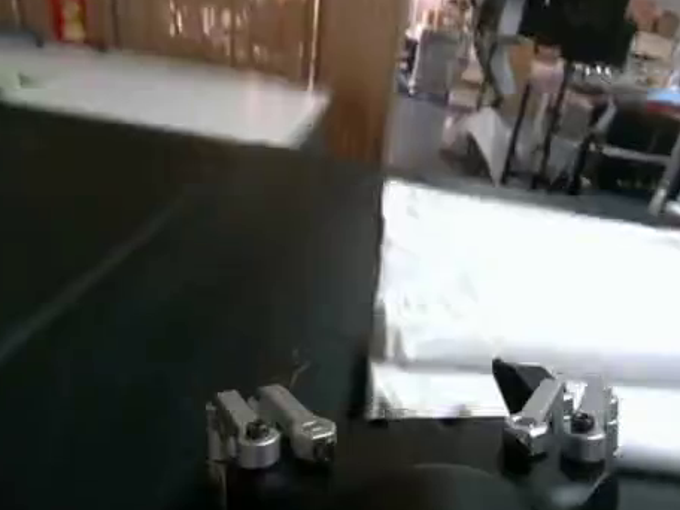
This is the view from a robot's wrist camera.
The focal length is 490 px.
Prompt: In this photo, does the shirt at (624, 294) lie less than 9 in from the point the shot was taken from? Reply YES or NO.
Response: NO

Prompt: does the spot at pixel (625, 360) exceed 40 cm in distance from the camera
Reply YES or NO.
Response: NO

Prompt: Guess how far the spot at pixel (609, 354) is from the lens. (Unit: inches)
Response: ~11 in

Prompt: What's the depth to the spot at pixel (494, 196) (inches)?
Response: ~21 in

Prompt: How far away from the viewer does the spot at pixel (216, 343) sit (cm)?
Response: ~27 cm

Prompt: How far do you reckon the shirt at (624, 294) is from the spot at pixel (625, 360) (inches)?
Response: ~4 in

